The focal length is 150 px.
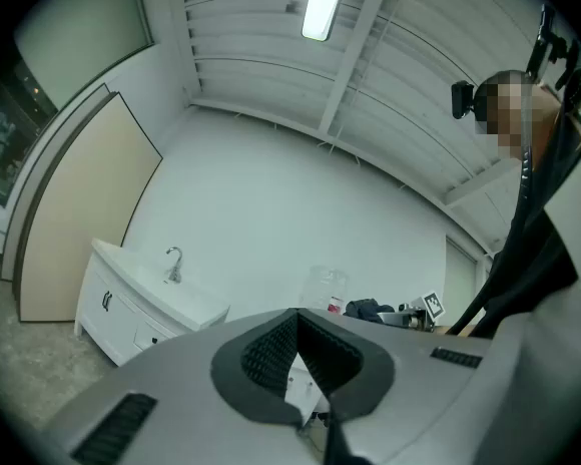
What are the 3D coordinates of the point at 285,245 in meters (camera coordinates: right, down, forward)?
(-0.040, 0.108, 1.301)

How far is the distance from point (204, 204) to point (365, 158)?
5.987 feet

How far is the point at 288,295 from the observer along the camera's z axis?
3.860ft

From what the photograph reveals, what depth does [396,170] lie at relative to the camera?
1.518 metres

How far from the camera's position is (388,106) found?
1084 millimetres

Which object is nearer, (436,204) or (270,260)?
(270,260)

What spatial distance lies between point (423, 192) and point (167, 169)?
3.132 meters

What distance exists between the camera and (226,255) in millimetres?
1213

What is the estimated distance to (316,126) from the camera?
60.74 inches

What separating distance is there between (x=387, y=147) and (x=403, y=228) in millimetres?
992

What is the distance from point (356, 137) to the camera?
1560 mm

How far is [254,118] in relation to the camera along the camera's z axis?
69.08 inches

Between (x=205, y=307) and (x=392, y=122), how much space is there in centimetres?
237.9

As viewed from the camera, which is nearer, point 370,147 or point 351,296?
point 351,296

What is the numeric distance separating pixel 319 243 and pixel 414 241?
1239 mm

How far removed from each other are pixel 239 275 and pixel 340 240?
37.20 inches

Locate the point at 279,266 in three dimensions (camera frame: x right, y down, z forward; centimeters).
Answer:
(-8.9, 28.1, 124.1)

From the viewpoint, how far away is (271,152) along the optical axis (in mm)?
1598

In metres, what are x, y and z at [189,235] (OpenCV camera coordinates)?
(-0.901, 0.020, 1.220)

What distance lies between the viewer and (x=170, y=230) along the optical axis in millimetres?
1205
